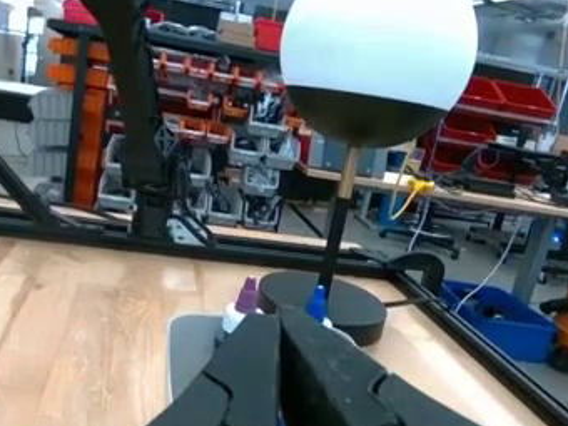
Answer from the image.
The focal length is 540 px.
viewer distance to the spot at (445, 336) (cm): 66.4
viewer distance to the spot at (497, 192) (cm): 291.9
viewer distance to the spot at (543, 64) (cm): 536.3
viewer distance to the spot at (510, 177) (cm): 356.4
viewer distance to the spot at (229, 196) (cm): 248.6
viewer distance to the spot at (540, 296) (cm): 341.5
